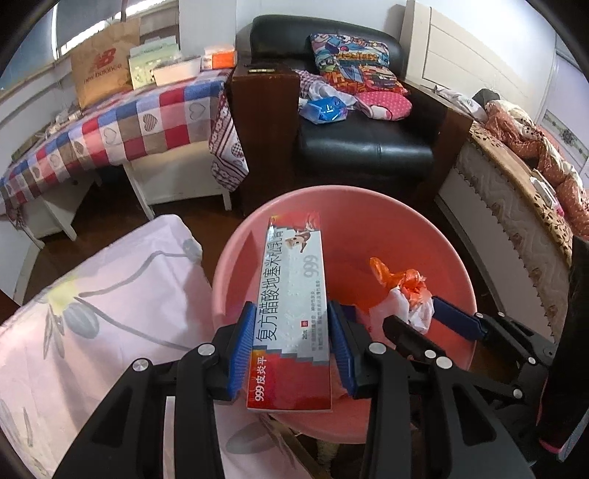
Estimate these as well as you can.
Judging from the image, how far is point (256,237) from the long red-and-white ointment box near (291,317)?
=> approx 100mm
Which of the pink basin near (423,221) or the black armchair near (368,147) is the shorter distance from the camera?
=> The pink basin sits closer.
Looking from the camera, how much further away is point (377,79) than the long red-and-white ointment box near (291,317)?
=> About 573mm.
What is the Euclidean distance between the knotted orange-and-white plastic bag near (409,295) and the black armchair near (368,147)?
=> About 652mm.
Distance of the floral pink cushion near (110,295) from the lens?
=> The depth is 161mm.
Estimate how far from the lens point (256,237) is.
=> I'd estimate 196mm.
